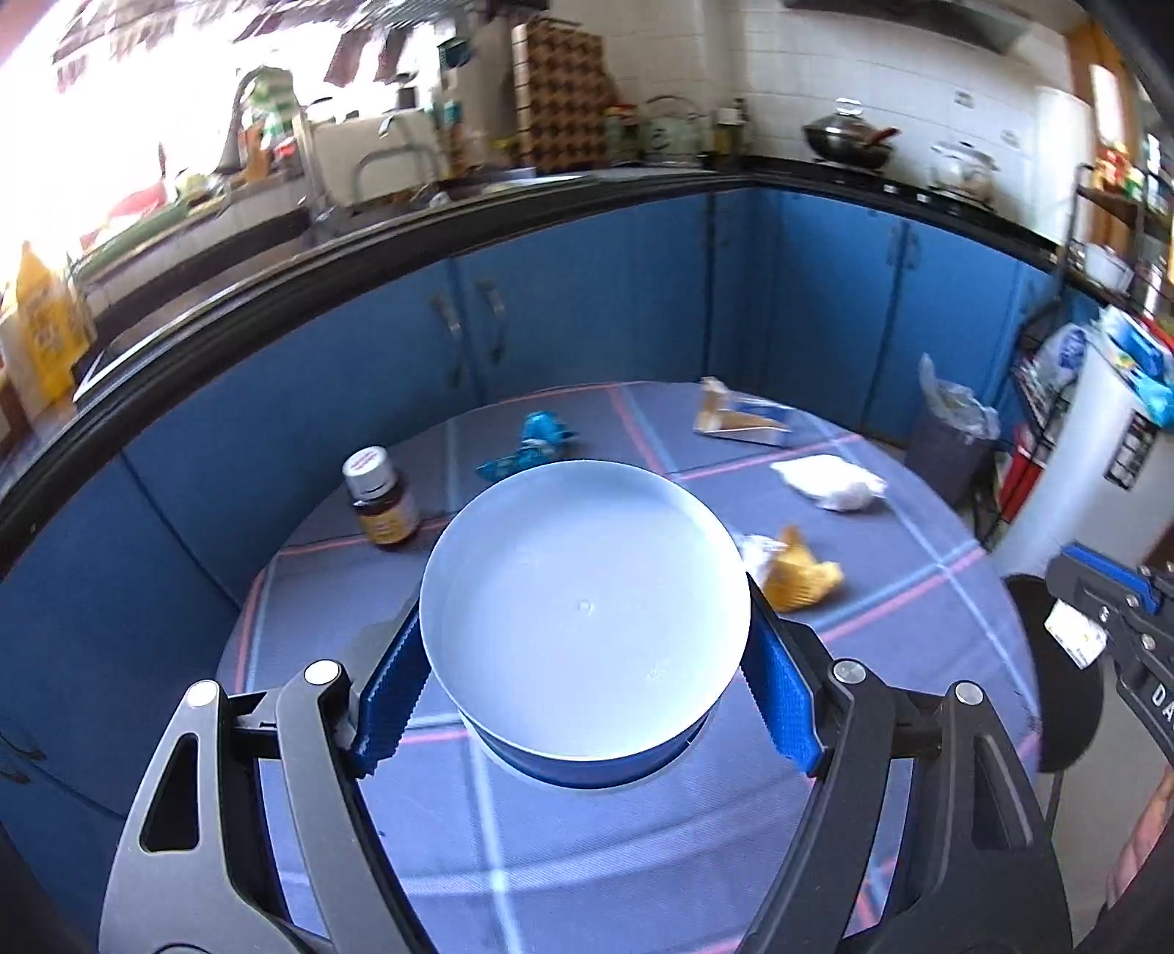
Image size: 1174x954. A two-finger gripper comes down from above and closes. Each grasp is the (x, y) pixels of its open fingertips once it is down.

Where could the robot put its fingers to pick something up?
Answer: [[695, 407], [789, 430]]

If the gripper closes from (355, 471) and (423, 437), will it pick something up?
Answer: No

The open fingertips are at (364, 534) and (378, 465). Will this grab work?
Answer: Yes

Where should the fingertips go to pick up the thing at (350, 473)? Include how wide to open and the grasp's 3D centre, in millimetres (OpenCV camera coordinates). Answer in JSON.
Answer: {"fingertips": [[356, 533], [401, 463]], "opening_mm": 72, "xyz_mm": [-146, 17, 299]}

